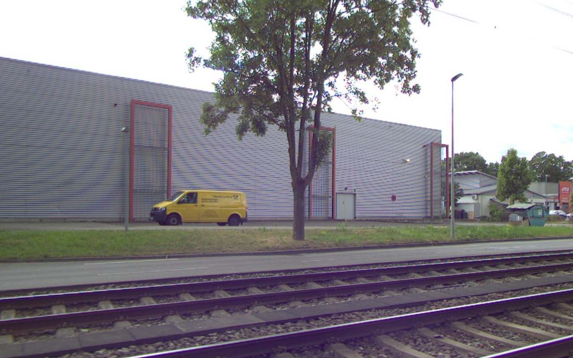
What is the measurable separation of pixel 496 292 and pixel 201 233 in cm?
1270

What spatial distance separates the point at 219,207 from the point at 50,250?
10.2 meters

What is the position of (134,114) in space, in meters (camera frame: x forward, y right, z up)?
(29.57, -10.01, 4.10)

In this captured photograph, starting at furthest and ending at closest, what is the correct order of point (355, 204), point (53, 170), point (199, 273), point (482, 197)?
1. point (482, 197)
2. point (355, 204)
3. point (53, 170)
4. point (199, 273)

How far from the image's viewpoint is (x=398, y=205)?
142ft

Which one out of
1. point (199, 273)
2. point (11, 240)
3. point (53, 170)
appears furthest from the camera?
point (53, 170)

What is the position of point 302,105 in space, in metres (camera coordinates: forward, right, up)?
(19.26, 0.67, 3.01)

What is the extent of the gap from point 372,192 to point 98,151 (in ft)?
78.9

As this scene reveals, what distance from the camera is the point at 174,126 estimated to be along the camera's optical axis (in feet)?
102

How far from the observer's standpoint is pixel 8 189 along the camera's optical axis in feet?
83.2

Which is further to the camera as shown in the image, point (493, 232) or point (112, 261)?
point (493, 232)

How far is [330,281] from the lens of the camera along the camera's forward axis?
886cm

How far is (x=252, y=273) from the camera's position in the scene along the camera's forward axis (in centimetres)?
903

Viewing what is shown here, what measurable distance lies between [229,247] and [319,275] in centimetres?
799

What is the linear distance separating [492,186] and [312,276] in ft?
231

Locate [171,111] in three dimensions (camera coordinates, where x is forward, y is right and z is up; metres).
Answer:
(31.01, -7.97, 4.48)

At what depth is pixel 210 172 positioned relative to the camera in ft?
106

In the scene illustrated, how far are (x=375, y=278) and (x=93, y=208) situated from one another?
2333 centimetres

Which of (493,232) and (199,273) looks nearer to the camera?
(199,273)

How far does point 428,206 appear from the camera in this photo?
4504cm

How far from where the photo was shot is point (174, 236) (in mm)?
17056

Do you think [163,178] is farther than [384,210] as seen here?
No

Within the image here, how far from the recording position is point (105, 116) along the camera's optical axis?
28567 mm
